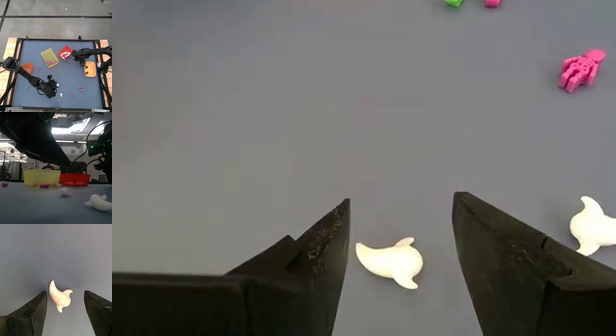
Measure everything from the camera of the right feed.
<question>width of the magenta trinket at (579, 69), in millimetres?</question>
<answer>Probably around 19 millimetres.</answer>
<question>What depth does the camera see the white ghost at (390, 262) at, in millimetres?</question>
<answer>Roughly 149 millimetres from the viewpoint.</answer>
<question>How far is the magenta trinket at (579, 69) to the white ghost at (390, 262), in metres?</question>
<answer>About 0.164 metres, straight-line.</answer>
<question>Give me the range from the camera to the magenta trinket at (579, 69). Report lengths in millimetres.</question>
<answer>204 millimetres.</answer>
